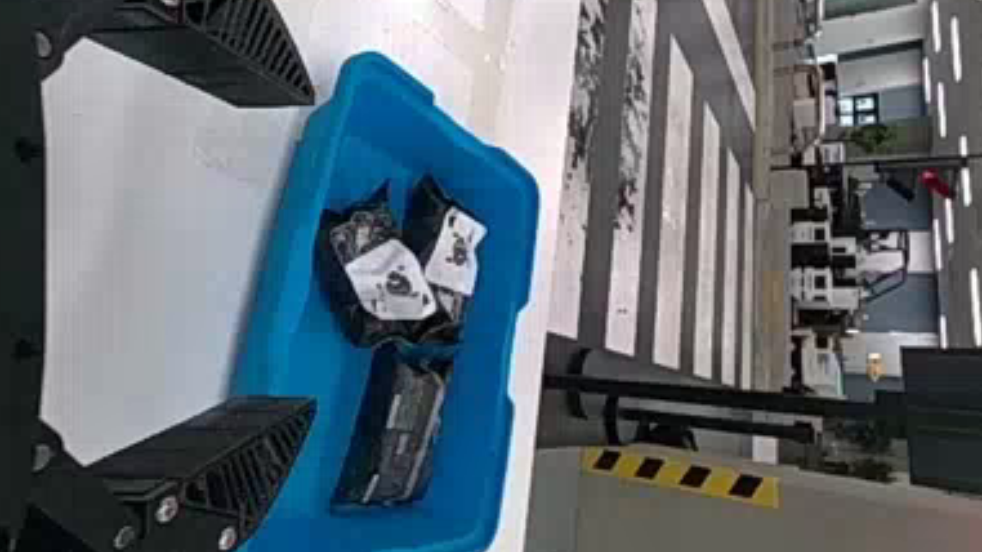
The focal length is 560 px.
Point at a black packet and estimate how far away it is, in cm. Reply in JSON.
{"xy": [390, 457], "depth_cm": 41.1}
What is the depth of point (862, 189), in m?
9.10
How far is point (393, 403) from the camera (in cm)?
41.3
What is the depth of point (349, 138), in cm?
42.5
